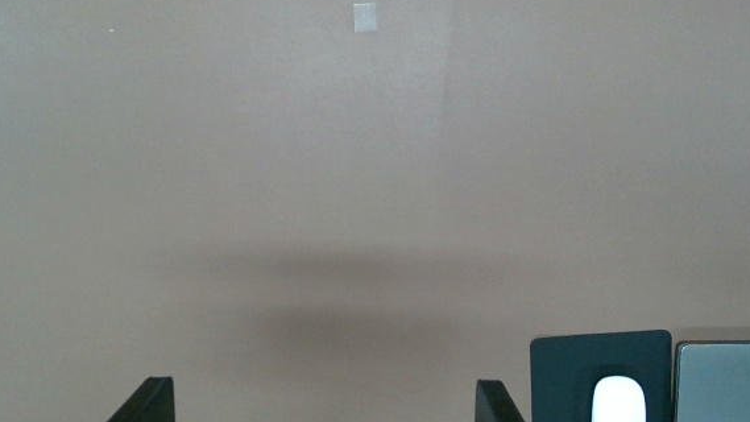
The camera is 0.57 m above the table.
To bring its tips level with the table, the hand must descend 0.41 m.
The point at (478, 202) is 0.00 m above the table.
